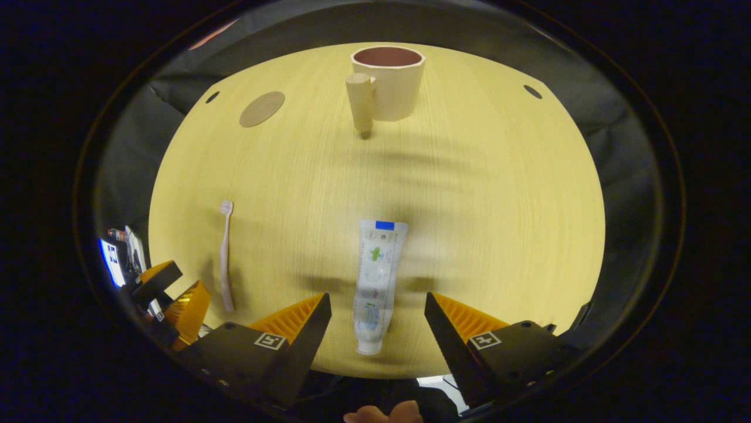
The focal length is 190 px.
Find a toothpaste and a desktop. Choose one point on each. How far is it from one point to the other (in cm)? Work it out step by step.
Toothpaste: pixel (374, 282), depth ≈ 17.5 cm
Desktop: pixel (499, 205), depth ≈ 19.6 cm
Gap across the image ≈ 17.5 cm
Depth gap = 19.6 − 17.5 = 2.1 cm
Straight-line distance = √(gap across the image² + depth gap²) = √(17.5² + 2.1²) = 17.6 cm
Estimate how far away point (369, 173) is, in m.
0.209
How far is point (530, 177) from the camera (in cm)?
20.2
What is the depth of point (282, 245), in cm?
19.7
